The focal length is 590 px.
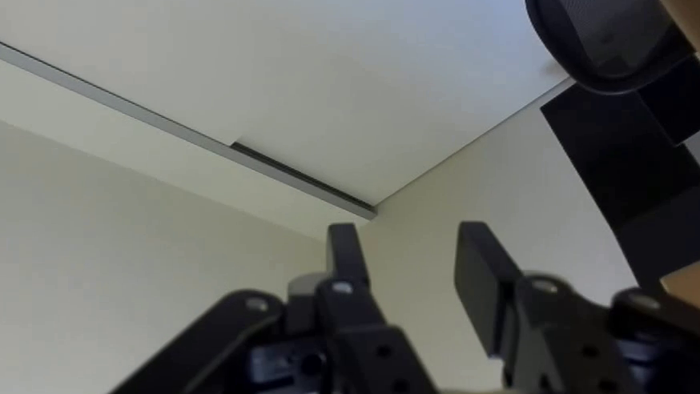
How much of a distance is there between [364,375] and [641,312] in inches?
2.49

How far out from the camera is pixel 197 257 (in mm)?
2724

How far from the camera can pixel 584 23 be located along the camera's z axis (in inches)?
54.00

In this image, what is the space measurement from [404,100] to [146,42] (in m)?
1.105

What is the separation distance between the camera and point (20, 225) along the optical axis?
86.12 inches

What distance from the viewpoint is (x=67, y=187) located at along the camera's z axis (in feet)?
7.902

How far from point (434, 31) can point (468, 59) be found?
0.775 ft

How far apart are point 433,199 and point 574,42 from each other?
5.572 feet

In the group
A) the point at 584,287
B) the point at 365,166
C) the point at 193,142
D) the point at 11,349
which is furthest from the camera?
the point at 365,166

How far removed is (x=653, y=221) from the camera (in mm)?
2152

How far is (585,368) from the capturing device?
96 millimetres

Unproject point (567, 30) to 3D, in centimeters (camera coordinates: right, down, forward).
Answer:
(48.7, -37.7, 137.5)

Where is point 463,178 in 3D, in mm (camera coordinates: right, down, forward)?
(543, -91, 2901)

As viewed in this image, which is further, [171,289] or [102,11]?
[171,289]

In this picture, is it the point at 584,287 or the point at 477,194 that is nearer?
the point at 584,287

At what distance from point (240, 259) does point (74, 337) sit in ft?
3.091

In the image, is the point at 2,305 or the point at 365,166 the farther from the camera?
the point at 365,166

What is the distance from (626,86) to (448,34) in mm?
1164

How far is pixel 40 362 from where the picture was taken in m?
2.000

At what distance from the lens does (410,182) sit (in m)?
3.141

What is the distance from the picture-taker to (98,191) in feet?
8.234

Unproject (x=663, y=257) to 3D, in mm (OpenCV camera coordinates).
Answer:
(1063, 208, 2091)

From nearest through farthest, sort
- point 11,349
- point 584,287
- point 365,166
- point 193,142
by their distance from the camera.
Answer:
point 11,349 < point 584,287 < point 193,142 < point 365,166
